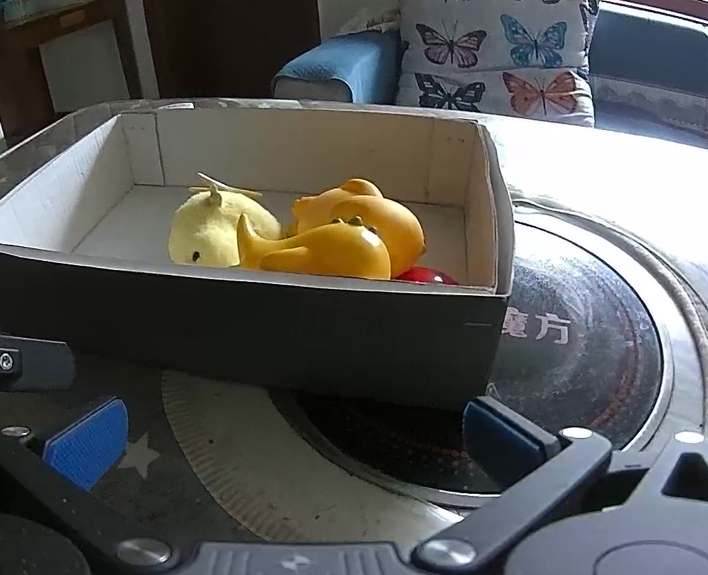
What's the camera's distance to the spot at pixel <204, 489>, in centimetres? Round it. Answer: I'd say 20 cm.
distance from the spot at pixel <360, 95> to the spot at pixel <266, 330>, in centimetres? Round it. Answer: It's about 120 cm.
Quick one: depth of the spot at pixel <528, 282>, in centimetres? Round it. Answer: Roughly 31 cm from the viewpoint.
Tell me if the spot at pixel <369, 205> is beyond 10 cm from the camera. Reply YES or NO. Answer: YES
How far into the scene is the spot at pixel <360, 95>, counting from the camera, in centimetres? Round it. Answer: I'd say 130 cm.
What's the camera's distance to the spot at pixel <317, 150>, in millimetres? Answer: Close to 367 mm.
